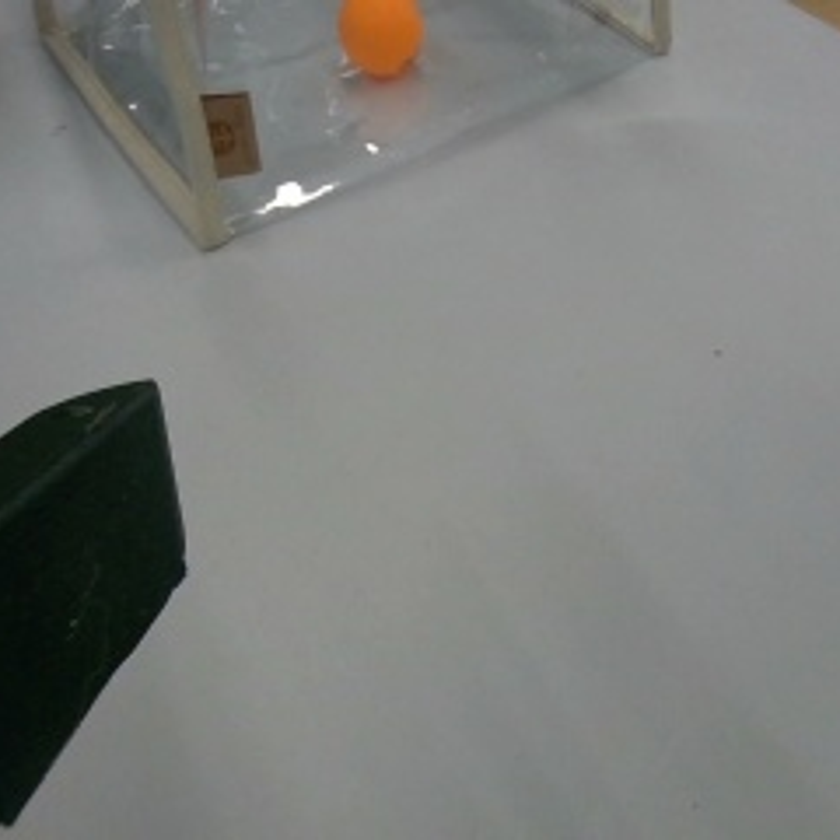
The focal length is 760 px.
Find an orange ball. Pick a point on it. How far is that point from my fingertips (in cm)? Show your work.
Where the fingertips would meet: at (559, 478), depth ≈ 11.2 cm
Orange ball: at (383, 54), depth ≈ 36.0 cm
Forward = object depth - fingertip depth = 36.0 - 11.2 = 24.8 cm
Right of the fingertips ≈ -6.3 cm
Down from the fingertips ≈ -18.4 cm
Straight-line distance = √(forward² + right² + down²) = √(24.8² + (-6.3)² + (-18.4)²) = 31.5 cm
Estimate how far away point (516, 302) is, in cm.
28.3
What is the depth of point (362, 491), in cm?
23.7
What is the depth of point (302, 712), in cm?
20.0
